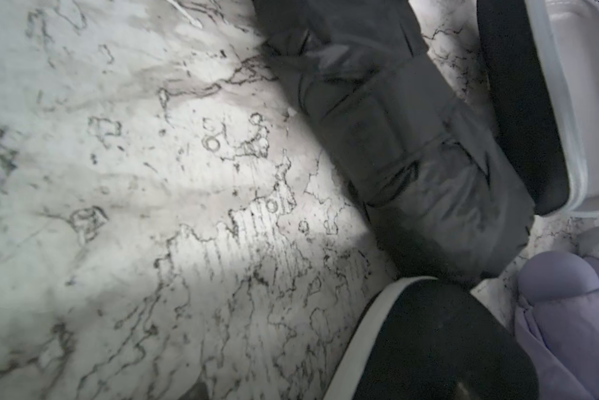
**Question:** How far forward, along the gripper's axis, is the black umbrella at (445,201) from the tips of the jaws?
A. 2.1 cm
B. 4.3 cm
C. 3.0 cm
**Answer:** B

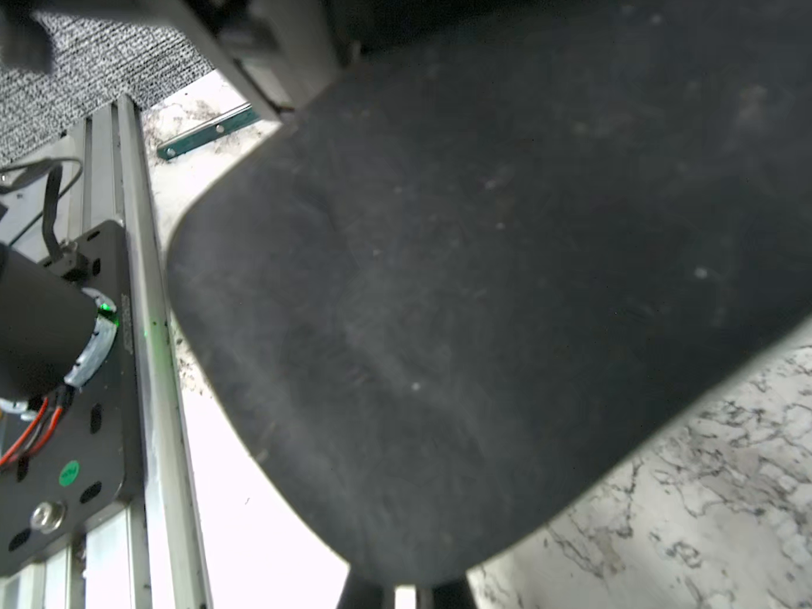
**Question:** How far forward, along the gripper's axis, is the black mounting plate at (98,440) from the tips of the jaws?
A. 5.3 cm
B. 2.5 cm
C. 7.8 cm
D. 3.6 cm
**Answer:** C

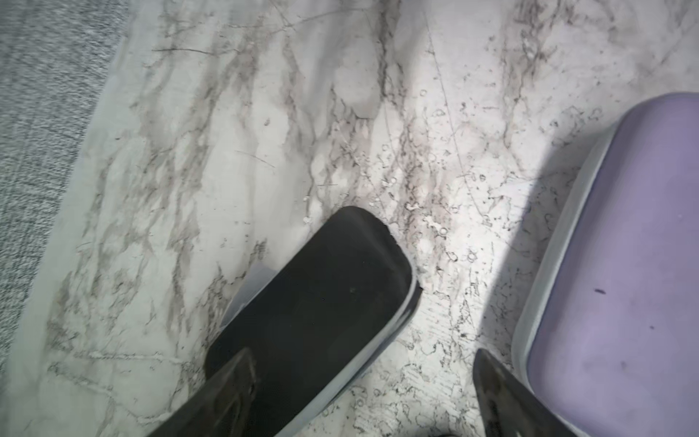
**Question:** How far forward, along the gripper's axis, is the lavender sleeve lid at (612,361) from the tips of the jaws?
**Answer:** 1.1 cm

